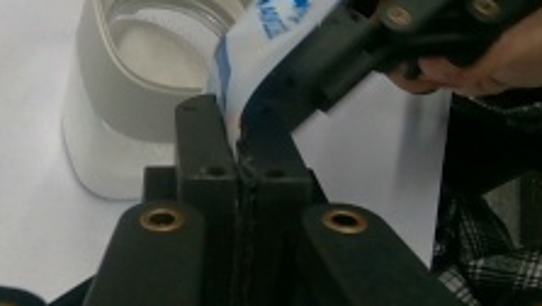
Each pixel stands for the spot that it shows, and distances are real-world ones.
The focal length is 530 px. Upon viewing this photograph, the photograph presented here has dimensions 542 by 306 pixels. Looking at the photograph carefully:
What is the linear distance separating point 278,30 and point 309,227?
5.4 cm

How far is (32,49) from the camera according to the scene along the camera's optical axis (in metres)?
0.278

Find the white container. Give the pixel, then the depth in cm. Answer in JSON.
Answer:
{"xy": [159, 64], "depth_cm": 23.1}

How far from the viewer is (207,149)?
96mm

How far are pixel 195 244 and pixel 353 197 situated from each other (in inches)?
10.25

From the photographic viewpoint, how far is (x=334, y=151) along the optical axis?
33.7 centimetres

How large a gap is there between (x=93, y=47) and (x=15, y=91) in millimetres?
104

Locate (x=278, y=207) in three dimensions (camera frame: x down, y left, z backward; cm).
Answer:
(0.9, -0.1, -8.7)

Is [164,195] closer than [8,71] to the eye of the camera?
Yes

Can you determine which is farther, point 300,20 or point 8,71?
point 8,71

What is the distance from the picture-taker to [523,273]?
16.12 inches

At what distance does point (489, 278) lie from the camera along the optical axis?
0.413 m

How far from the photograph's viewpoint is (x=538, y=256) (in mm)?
423

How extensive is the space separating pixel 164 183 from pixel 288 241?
0.089ft

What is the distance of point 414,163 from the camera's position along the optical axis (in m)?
0.362

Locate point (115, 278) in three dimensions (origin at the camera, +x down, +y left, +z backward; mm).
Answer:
(16, 19, -64)

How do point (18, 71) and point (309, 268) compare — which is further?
point (18, 71)

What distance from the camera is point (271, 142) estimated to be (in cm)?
10.2
